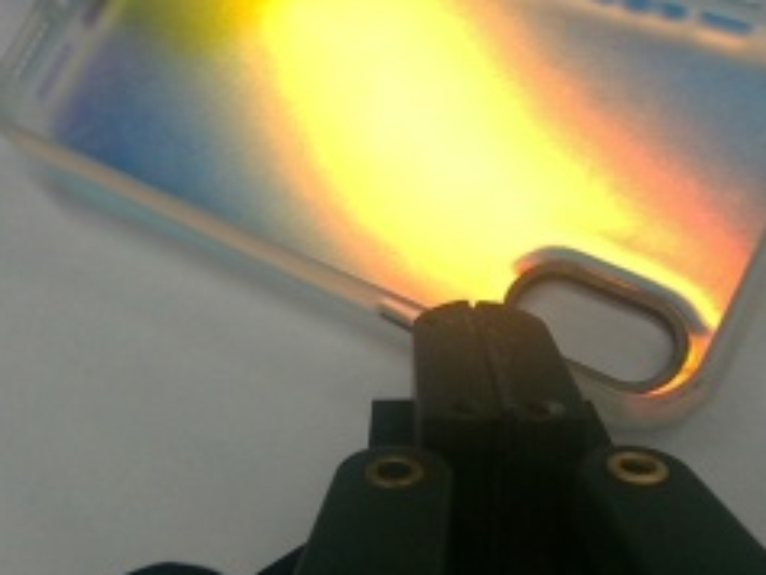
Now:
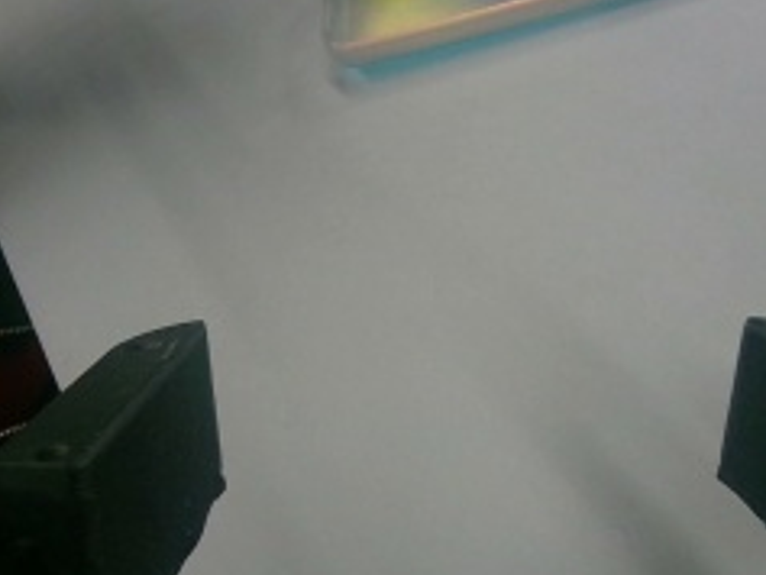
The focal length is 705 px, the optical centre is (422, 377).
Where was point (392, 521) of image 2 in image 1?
out of view
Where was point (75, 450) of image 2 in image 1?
on the gripper
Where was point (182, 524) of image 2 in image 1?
on the gripper
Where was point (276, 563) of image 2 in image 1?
out of view
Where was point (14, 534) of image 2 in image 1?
on the gripper
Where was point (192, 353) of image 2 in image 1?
on the gripper
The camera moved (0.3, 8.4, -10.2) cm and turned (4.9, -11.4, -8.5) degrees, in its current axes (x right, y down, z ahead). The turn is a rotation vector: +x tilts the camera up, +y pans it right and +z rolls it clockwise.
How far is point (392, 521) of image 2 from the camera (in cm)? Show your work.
Match in image 1: out of view, so can't triangulate
Depth ≈ 17.2 cm
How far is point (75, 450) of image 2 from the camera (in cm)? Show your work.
Match in image 1: it moves with the camera, so can't triangulate
Depth ≈ 6.9 cm
